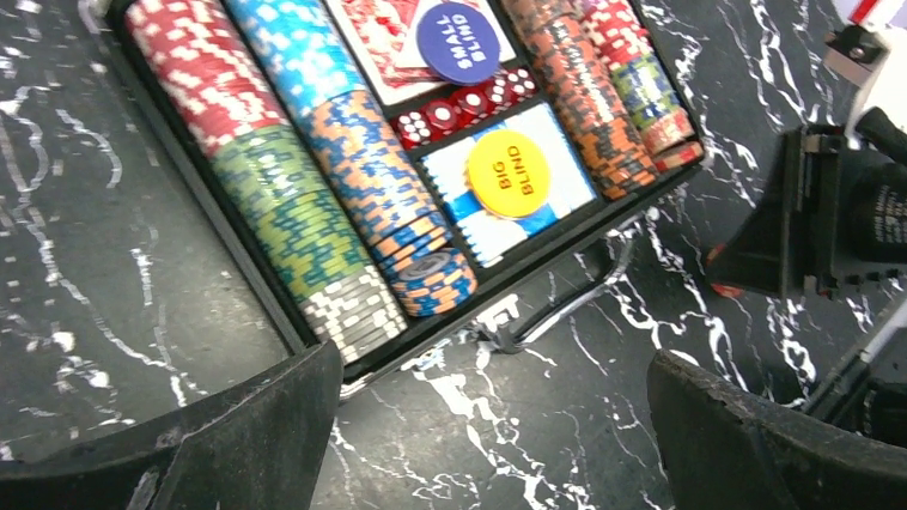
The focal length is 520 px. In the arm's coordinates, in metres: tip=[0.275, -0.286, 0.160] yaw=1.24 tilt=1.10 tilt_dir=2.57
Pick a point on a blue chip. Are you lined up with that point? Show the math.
Blue chip: pixel (456, 38)
Spot straight below the gripper: (394, 363)
Gap right in the picture: about 0.026 m
Gap up in the picture: about 0.175 m
Picture right, in the arm's axes = (cos(yaw), sin(yaw)) = (cos(1.24), sin(1.24)) = (0.325, 0.946)
Picture up, in the arm's axes = (-sin(yaw), cos(yaw)) = (-0.946, 0.325)
Move = gap right * picture right + gap up * picture up = 0.026 * (0.325, 0.946) + 0.175 * (-0.946, 0.325) = (-0.157, 0.081) m
Target = tip + move = (0.275, -0.286) + (-0.157, 0.081) = (0.118, -0.205) m
Distance to move = sqrt((-0.157)^2 + 0.081^2) = 0.177 m
Lined up (within 0.02 m)? 0.177 >= 0.02, so no
